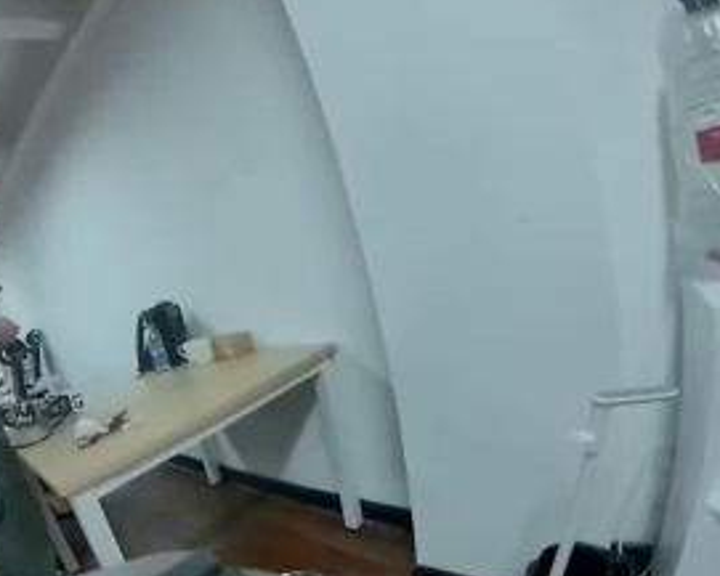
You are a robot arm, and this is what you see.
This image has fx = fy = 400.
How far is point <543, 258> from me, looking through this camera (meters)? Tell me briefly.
Point <543, 258> sits 0.846 m from the camera.
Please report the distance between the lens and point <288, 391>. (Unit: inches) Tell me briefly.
Point <288, 391> is at a depth of 63.2 in.
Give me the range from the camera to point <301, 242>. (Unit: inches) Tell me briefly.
The camera is separated from point <301, 242> by 56.2 in.
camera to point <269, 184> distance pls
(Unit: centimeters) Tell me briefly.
The range from the camera to point <269, 184> is 143.1 cm.
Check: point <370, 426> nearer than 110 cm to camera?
No
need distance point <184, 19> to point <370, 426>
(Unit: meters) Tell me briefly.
A string stretched from point <184, 19> to point <370, 426> would measure 1.789 m.
